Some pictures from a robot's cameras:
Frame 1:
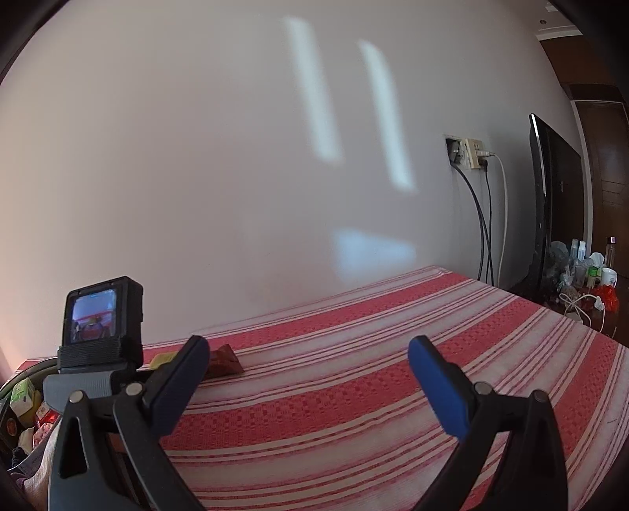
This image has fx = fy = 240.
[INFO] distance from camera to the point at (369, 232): 0.457 m
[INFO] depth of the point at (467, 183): 0.450 m
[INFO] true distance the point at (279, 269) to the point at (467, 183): 0.467 m
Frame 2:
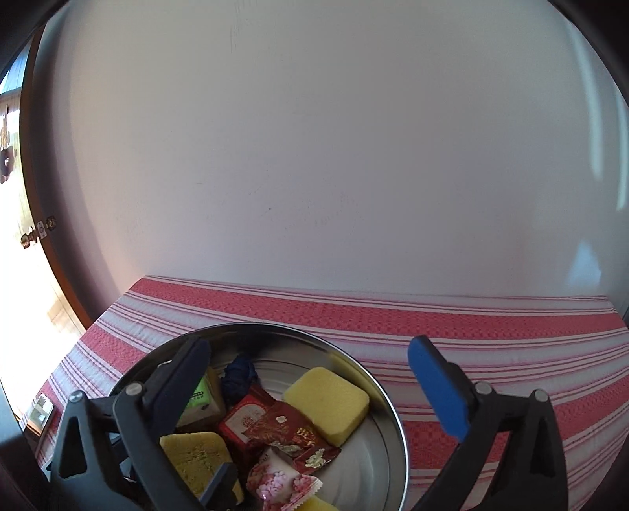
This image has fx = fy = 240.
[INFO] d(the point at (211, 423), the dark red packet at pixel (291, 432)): 0.080 m
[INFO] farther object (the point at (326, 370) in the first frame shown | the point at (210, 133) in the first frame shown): The point at (210, 133) in the first frame shown
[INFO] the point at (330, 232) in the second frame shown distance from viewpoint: 0.337 m
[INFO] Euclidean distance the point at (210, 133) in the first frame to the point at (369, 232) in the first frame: 0.344 m
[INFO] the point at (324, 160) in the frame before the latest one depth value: 0.400 m
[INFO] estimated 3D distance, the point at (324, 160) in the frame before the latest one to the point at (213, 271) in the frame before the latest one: 0.275 m
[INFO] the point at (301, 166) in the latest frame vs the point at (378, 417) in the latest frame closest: The point at (378, 417) in the latest frame
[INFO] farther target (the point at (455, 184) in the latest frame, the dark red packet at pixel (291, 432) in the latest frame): The point at (455, 184) in the latest frame
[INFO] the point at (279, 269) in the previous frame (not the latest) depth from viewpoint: 0.425 m
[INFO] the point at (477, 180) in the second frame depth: 0.244 m
